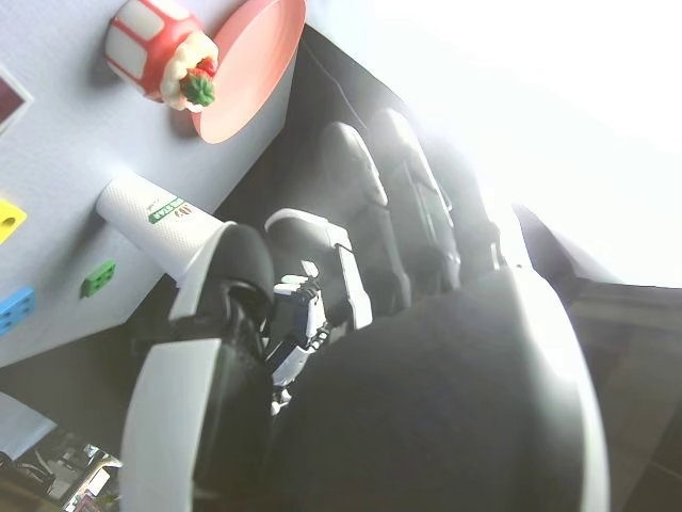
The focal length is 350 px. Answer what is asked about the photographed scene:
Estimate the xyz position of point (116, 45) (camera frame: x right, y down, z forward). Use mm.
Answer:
(-153, -141, 212)

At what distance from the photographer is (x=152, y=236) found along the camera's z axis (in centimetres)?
35.3

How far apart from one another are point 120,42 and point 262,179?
2.110 ft

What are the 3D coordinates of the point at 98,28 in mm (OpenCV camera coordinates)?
(-157, -144, 201)

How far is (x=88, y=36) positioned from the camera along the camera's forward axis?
19.9 cm

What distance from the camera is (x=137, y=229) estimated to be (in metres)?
0.352

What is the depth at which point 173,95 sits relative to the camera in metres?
0.235

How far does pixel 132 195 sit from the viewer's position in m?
0.347

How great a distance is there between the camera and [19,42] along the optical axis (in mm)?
164

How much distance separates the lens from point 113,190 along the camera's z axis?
33.9cm

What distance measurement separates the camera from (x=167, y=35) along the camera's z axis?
0.213m

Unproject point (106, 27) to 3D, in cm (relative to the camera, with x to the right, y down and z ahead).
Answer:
(-15.6, -14.8, 20.5)

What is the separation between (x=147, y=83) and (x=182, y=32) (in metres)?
0.040

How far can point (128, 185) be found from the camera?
1.138 ft
